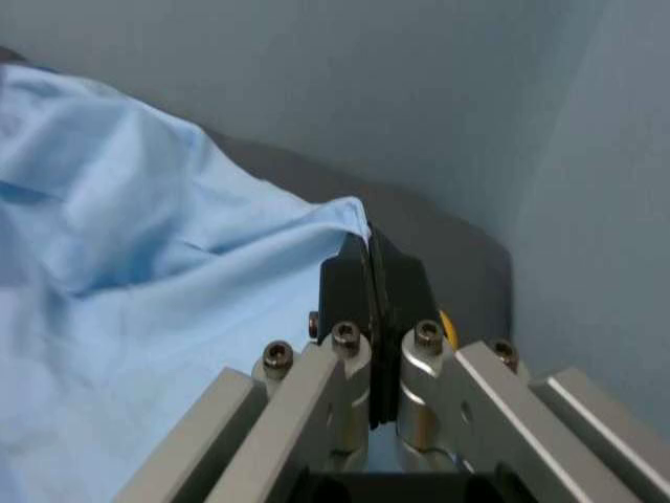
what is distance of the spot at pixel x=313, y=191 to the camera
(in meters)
0.545 meters
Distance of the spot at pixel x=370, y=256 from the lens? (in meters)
0.131 meters
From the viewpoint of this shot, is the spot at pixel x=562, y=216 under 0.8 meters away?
Yes
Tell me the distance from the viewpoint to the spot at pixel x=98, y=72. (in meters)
0.694 meters
